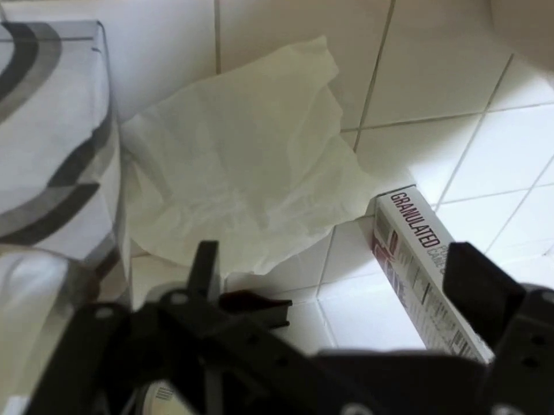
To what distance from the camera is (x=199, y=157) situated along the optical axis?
0.31 m

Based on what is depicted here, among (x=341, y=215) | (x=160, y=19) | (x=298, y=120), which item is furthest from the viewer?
(x=341, y=215)

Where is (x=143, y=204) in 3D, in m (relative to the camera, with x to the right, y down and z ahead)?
(-0.103, -0.002, 0.320)

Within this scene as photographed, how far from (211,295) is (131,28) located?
0.18 metres

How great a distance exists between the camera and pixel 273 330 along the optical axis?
508 mm

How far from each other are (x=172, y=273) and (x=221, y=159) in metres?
0.15

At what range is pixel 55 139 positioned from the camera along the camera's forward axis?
0.16 metres

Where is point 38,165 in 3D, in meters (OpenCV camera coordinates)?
(-0.088, -0.015, 0.152)

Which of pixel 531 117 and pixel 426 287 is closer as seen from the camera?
pixel 426 287

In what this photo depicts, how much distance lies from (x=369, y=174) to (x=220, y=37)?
18.3cm

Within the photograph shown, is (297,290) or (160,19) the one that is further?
(297,290)

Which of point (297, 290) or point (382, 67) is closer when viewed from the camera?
point (382, 67)

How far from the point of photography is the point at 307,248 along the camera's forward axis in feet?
1.45

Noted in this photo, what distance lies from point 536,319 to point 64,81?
19.1 centimetres

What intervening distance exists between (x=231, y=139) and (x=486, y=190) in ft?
0.95

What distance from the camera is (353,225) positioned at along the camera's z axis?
1.412 ft

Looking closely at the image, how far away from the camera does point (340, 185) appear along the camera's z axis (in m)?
0.35

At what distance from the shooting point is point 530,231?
1.770 feet

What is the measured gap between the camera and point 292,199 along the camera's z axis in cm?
34.2

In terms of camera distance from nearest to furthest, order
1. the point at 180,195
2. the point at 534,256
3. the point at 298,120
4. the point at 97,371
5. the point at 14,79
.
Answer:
the point at 97,371
the point at 14,79
the point at 298,120
the point at 180,195
the point at 534,256

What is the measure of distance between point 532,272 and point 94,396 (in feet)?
2.12

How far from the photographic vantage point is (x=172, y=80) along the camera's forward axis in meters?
0.26

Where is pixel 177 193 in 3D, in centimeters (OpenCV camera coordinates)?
(-7.8, -1.1, 32.6)
